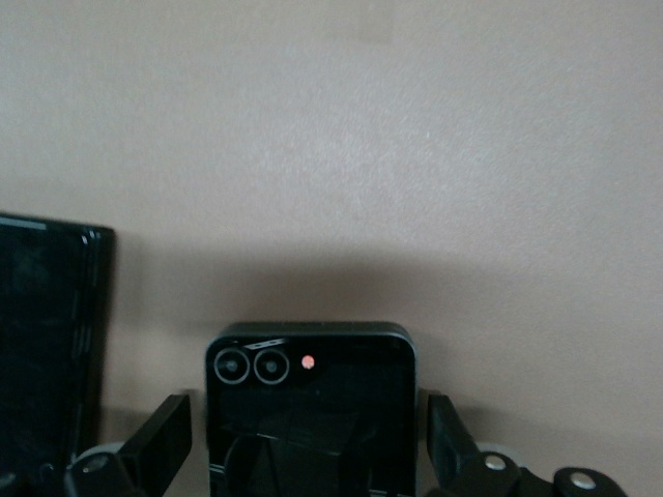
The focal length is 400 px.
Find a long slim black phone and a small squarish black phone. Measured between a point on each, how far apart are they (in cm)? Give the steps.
Long slim black phone: at (46, 343), depth ≈ 13.9 cm
Small squarish black phone: at (311, 409), depth ≈ 13.2 cm
Offset across the image ≈ 9.5 cm
Depth offset = 13.9 − 13.2 = 0.7 cm
Distance = √(offset across the image² + depth offset²) = √(9.5² + 0.7²) = 9.5 cm
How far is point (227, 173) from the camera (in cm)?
14.3
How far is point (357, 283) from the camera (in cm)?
14.5
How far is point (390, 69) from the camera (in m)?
0.14
